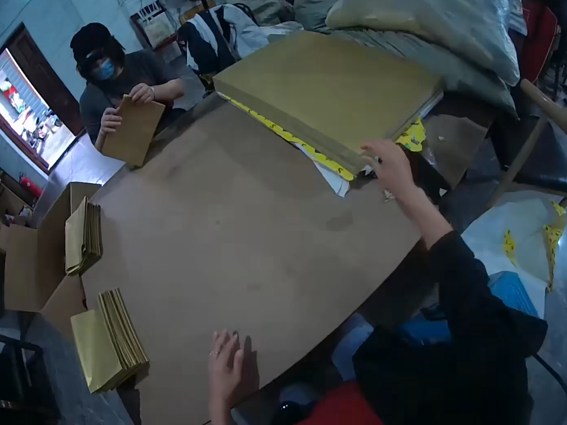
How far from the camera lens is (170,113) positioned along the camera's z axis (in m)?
1.00

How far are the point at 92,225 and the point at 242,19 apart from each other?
1215mm

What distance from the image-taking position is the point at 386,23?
669 millimetres

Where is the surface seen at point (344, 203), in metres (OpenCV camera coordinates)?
(0.147, -0.022, 0.593)

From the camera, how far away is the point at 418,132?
0.58 meters

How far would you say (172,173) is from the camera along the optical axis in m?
0.78

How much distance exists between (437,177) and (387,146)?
25.4 cm

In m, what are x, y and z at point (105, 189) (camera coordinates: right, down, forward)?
(-0.732, -0.088, 0.840)

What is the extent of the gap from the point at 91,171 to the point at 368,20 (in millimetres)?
2550

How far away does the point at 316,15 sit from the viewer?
1192 mm

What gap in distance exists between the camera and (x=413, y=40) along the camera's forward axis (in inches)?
25.47

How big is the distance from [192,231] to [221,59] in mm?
903

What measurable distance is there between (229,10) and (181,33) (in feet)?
0.92

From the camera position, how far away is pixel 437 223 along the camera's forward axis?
1.220 feet

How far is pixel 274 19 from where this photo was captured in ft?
3.87

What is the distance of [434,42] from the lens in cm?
60.2

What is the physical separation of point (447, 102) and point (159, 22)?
2.94m

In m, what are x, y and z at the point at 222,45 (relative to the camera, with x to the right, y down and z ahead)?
(-0.314, -0.841, 1.037)

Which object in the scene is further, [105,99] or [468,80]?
[105,99]
